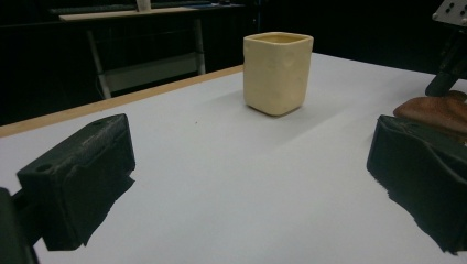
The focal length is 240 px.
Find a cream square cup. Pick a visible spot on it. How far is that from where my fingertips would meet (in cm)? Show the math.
Where the fingertips would meet: at (254, 136), depth ~ 11.2 cm
Cream square cup: at (279, 70), depth ~ 32.5 cm
Ahead = object depth - fingertip depth = 32.5 - 11.2 = 21.3 cm
Right of the fingertips ~ 5.2 cm
Down from the fingertips ~ -8.5 cm
Total distance = sqrt(ahead**2 + right**2 + down**2) = sqrt(21.3**2 + 5.2**2 + (-8.5)**2) = 23.5 cm
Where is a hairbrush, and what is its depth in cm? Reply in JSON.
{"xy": [435, 110], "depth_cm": 29.5}
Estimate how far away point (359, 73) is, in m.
0.550
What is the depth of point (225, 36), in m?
2.382
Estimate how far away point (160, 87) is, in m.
0.530
